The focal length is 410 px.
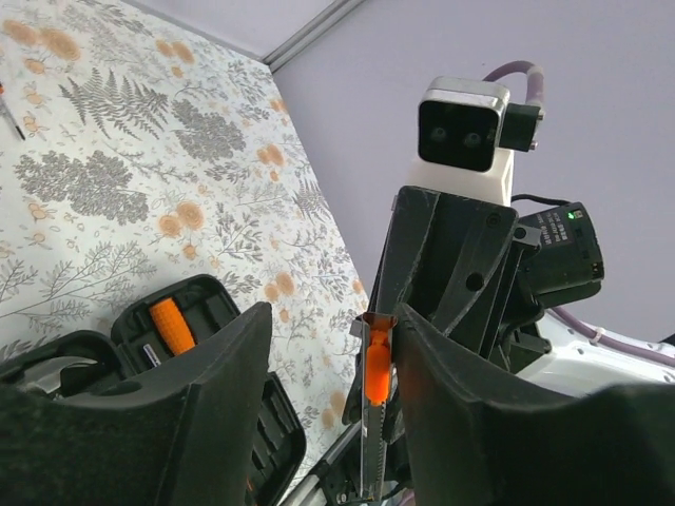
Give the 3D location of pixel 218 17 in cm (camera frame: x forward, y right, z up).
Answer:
(72.9, -21.8, 43.3)

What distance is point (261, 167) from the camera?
71.2cm

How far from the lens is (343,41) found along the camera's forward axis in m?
0.855

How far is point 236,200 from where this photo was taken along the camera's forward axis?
2.043ft

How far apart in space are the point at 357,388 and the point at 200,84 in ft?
2.110

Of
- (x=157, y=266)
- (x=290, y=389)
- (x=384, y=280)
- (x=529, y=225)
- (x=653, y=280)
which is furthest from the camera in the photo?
(x=653, y=280)

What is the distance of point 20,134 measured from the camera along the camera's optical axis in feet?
1.261

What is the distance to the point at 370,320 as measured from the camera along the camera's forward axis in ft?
0.436

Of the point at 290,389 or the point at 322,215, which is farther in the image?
the point at 322,215

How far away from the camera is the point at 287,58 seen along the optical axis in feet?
2.966

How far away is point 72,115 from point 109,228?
13.5cm

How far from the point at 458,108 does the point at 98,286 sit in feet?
1.203

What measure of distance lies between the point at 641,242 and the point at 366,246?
0.506 metres

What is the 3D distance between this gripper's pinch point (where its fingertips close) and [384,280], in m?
0.055

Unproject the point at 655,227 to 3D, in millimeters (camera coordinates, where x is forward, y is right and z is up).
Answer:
(689, 537, 53)

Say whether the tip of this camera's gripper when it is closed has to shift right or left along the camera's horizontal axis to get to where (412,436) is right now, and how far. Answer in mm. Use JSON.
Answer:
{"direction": "right", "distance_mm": 23}

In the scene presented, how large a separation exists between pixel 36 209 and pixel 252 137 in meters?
0.412

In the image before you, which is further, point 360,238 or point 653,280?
point 360,238

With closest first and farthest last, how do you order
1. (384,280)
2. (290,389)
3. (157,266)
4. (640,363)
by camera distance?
1. (384,280)
2. (640,363)
3. (157,266)
4. (290,389)

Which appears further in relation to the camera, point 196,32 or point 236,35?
point 236,35

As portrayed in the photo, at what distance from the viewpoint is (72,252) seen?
0.388 meters

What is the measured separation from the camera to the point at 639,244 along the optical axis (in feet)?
2.302

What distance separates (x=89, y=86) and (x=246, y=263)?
0.286 metres

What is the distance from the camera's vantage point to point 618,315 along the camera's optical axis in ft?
2.397

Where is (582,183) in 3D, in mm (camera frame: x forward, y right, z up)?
(720, 430, 132)

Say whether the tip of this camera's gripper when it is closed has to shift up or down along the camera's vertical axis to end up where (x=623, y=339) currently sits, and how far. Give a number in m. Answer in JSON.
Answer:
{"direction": "down", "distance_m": 0.057}

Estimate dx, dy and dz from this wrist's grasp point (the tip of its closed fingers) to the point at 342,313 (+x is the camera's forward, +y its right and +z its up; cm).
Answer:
(59.9, 0.8, -8.2)
